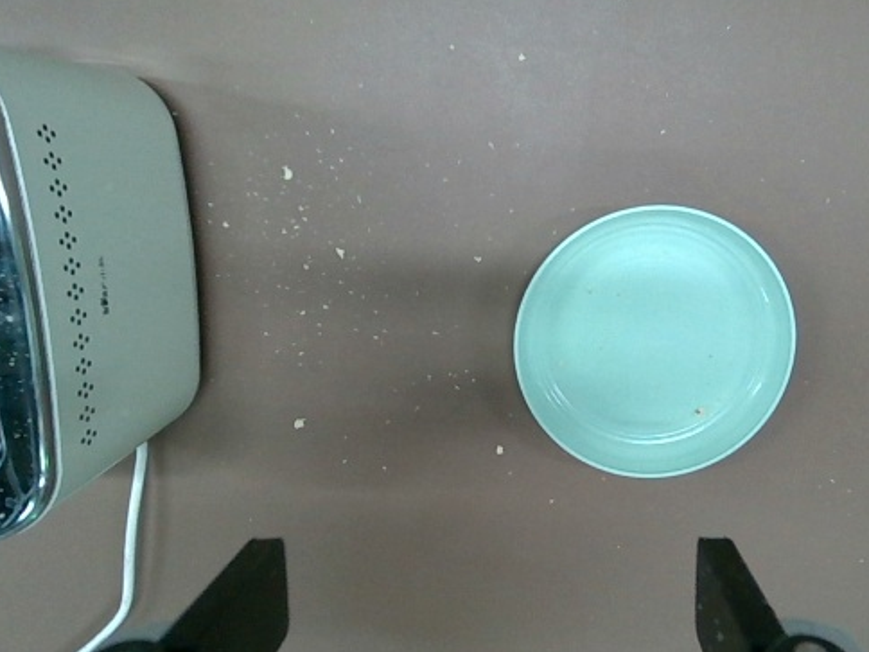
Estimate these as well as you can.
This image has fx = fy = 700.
- What does the arm have to do, in the gripper's frame, to bring its fingertips to the mint-green plate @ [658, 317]? Use a full sentence.
- For the tool tip to get to the mint-green plate, move it 3.8 inches right, 0.5 inches up and 13.4 inches forward.
